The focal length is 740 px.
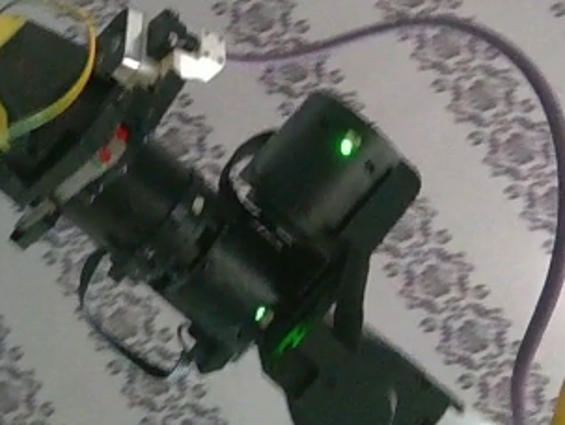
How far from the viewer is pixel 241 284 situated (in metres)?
0.34

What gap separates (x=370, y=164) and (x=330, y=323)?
0.07m

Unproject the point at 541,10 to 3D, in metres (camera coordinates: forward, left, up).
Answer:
(0.720, -0.245, 0.194)

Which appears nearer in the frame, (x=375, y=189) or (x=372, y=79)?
(x=375, y=189)

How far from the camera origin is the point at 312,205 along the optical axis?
33.9cm

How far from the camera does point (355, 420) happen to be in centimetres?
33.1

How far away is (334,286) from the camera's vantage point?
0.34m

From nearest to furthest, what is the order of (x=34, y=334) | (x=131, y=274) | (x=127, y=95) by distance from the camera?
(x=127, y=95)
(x=131, y=274)
(x=34, y=334)

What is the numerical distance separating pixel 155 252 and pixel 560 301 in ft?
1.66

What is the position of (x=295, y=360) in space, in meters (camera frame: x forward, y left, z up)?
(0.332, -0.005, -0.064)

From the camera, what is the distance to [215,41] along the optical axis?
1.249ft

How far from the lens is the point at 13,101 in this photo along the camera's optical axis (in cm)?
28.8

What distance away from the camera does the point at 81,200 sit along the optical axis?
308 mm

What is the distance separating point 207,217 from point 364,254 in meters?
0.07

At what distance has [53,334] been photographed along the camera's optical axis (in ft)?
2.27

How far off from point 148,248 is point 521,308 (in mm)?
486

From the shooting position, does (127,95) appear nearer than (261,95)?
Yes

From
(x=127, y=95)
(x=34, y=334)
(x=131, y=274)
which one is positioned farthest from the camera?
(x=34, y=334)

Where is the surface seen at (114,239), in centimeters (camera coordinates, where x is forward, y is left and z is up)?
(32.1, 7.4, -1.2)

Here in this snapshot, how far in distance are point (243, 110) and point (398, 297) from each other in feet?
0.74

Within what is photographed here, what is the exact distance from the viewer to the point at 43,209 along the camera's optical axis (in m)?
0.32

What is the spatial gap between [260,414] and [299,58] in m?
0.34

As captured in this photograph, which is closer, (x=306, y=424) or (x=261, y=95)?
(x=306, y=424)
